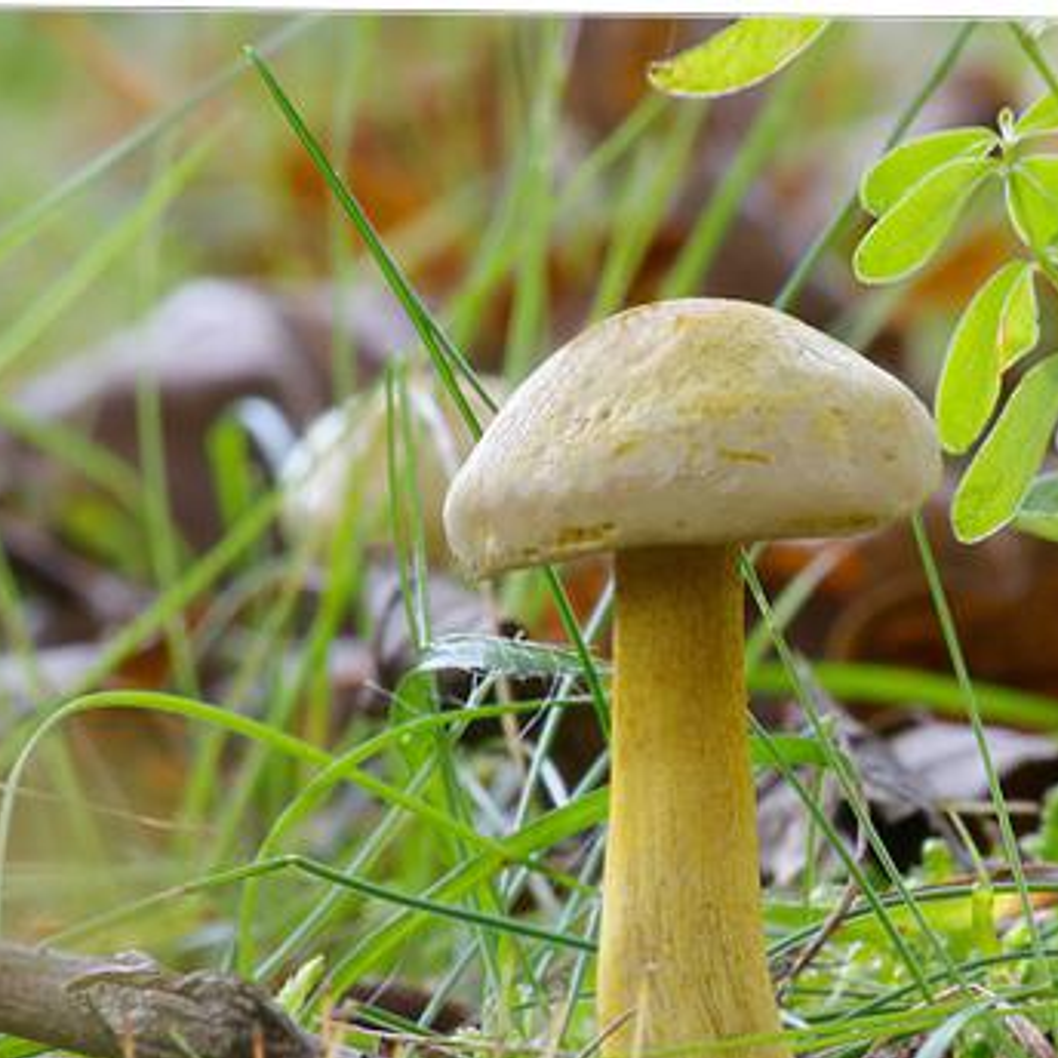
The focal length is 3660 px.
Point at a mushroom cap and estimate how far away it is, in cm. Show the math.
Position in the image: (690, 441)
Edge pixels: (456, 478), (924, 410)
Span in the image = sqrt((924 - 456)^2 + (478 - 410)^2) = 473 px
True span: about 4.7 cm
Depth = focal length * true span / span in the image = 3660 * 4.7 / 473 = 36.4 cm
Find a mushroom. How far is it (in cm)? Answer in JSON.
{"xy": [678, 533], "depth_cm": 35.6}
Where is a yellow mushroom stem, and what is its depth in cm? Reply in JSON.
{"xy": [687, 853], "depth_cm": 39.1}
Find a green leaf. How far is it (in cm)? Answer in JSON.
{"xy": [1016, 444], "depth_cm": 39.6}
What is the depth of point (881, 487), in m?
0.360
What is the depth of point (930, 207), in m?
0.394
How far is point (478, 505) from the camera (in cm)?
36.7
